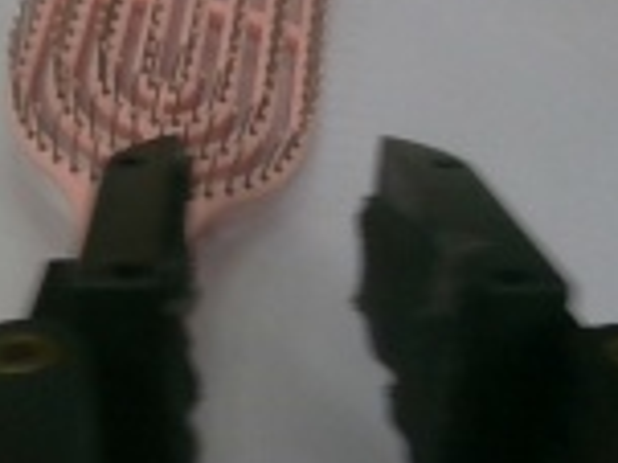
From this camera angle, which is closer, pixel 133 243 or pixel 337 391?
pixel 133 243

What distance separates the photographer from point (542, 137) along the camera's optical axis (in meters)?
0.232

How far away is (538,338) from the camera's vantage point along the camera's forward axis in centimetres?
8.0

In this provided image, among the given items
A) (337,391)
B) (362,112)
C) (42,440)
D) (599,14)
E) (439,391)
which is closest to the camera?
(42,440)

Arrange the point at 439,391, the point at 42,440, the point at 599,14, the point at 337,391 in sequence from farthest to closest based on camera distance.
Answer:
the point at 599,14
the point at 337,391
the point at 439,391
the point at 42,440

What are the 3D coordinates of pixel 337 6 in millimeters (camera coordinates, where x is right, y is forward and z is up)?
(7, 235, 60)

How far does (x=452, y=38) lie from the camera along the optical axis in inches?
9.42

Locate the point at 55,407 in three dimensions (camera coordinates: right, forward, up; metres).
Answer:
(-0.019, 0.064, -0.013)

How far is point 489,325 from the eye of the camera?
0.261ft

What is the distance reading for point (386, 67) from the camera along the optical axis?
0.230 metres

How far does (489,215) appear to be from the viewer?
91mm

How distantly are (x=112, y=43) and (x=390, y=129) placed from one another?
0.071 m

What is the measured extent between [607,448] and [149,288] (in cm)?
3.8

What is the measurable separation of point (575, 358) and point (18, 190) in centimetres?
14.8

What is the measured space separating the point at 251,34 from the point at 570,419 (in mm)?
160

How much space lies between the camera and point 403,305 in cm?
9.4

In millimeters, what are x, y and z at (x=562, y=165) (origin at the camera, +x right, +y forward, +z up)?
(62, 230, 17)

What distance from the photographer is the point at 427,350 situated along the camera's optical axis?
3.39 inches

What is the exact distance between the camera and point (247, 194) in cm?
20.3

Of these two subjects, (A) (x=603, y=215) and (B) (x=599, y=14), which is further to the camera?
(B) (x=599, y=14)

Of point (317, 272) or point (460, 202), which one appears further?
point (317, 272)
